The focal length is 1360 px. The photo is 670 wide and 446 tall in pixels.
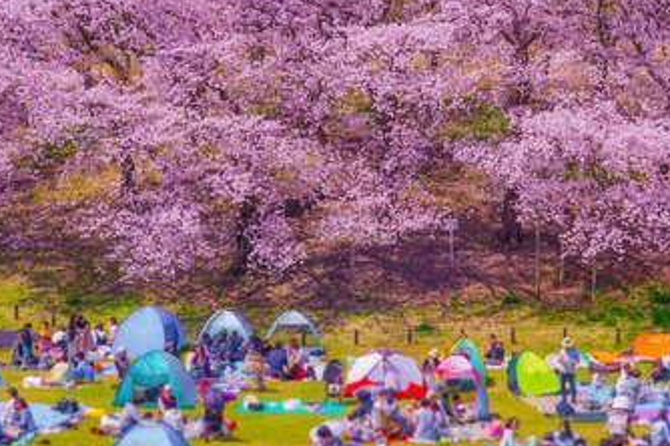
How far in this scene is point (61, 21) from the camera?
4776cm

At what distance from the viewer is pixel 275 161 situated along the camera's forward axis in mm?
42725

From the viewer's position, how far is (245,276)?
147 feet

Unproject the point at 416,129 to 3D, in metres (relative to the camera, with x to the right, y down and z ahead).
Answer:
(2.62, -3.01, 43.62)

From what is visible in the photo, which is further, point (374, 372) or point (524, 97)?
point (524, 97)

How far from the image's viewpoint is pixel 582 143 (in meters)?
40.4

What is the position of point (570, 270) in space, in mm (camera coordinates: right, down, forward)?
(7606, 1528, 43532)

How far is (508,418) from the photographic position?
2890cm

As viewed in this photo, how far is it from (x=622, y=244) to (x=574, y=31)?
24.1ft

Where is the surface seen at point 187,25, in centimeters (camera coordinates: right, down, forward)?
(-500, -671, 4629)

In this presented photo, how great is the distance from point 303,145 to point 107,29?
10.2m

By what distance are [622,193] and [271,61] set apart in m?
12.2

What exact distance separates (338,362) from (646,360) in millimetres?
8156

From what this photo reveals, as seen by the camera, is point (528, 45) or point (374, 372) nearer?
point (374, 372)

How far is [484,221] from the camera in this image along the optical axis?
47.4 metres

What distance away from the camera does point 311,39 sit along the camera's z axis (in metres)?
45.3

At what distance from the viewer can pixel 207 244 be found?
43963 mm

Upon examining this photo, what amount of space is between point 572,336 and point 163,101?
15518 mm

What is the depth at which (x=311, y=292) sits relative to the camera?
142ft

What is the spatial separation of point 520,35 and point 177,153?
38.9 feet

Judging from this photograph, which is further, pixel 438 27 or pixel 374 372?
pixel 438 27
